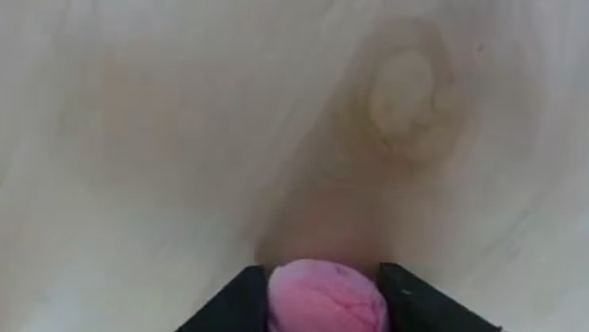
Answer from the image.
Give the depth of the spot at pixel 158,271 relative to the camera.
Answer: 0.113 meters
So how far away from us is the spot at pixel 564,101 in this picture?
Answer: 0.102 meters
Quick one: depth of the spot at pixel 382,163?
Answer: 0.105 meters
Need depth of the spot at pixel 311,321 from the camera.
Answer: 0.093 meters
